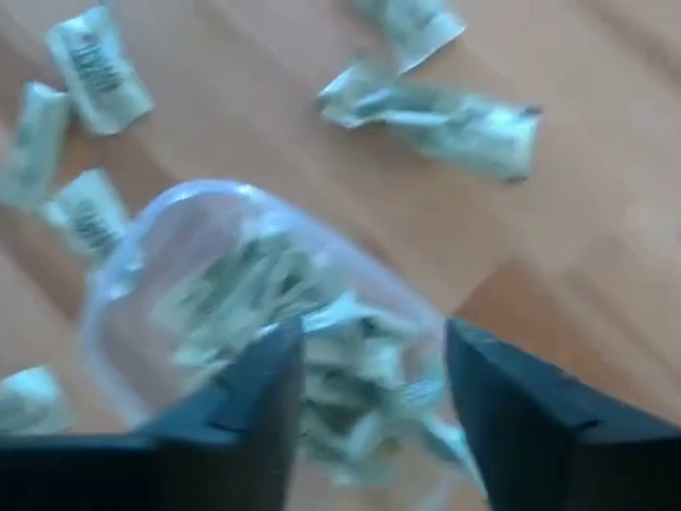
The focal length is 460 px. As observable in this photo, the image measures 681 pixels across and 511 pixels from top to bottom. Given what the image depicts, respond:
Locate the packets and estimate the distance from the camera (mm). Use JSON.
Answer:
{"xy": [338, 349], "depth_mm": 185}

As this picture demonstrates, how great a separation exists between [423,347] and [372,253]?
46mm

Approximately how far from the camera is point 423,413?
0.19m

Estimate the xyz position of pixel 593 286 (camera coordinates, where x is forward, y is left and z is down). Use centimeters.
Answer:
(19.5, -10.7, 1.3)

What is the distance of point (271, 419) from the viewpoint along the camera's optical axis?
2.85 inches

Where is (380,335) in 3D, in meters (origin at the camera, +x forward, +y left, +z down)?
(0.189, -0.016, 0.033)

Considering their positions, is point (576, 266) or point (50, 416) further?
point (50, 416)

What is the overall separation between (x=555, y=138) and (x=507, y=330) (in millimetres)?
85

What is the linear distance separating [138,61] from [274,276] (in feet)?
0.41

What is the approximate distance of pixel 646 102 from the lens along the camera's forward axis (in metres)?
0.20

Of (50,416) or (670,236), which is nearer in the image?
(670,236)

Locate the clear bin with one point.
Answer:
(205, 301)

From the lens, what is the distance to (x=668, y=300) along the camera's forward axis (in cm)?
19.2

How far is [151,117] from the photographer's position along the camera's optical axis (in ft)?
0.72

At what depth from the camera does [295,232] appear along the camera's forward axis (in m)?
0.21

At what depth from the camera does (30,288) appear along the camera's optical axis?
22.4 cm

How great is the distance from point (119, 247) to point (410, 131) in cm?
14.4

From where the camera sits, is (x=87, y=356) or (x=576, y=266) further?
(x=87, y=356)

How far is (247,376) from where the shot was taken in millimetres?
75
